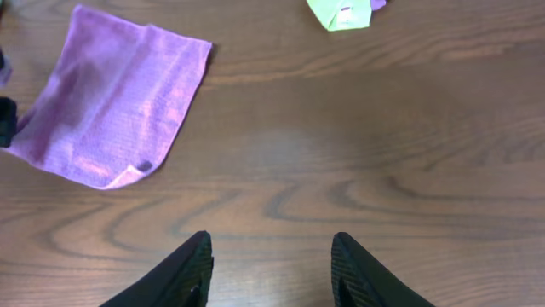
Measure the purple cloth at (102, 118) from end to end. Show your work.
Physical span ≈ 30.4 cm
Edges: (74, 180), (144, 26)
Apparent span = sqrt((144 - 74)^2 + (180 - 26)^2) = 169 px
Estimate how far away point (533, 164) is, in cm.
36.8
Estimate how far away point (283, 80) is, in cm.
45.2
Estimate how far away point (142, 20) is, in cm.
53.2
